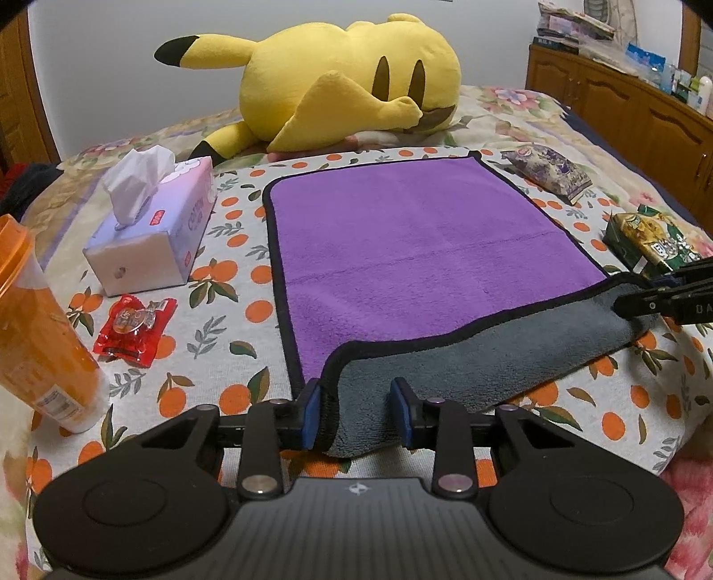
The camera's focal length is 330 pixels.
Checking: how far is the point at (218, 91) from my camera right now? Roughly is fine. 46 inches
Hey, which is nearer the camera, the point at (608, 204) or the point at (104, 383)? the point at (104, 383)
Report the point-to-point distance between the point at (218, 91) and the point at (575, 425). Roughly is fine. 66 inches
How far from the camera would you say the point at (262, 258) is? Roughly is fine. 11 inches
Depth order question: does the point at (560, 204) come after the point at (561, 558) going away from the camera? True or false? true
